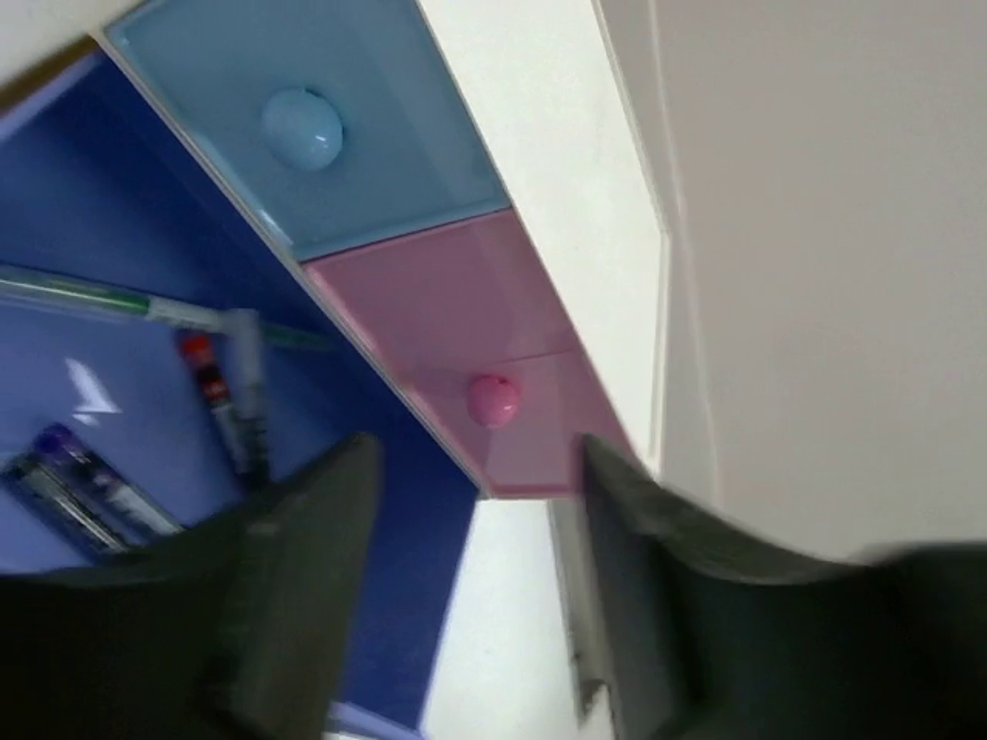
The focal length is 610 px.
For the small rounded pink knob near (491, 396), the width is eighteen millimetres.
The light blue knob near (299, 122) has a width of eighteen millimetres.
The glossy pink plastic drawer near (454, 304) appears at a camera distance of one hundred ninety millimetres.
